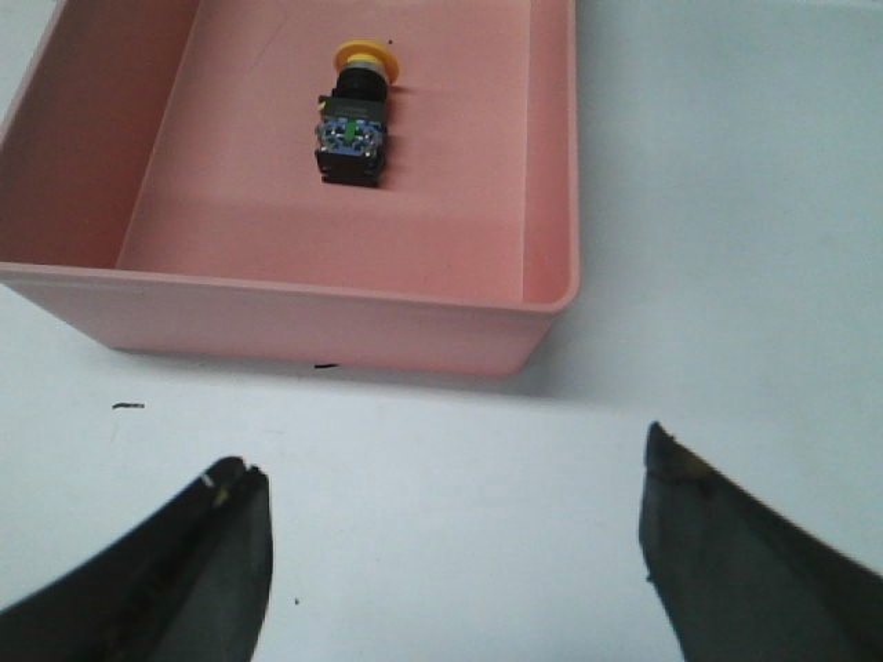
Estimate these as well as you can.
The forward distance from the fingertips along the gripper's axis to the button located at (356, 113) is 11.6 inches.
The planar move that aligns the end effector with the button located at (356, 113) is 2.0 inches to the left and 1.7 inches up.
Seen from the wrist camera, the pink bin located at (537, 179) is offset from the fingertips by 1.9 inches to the right.
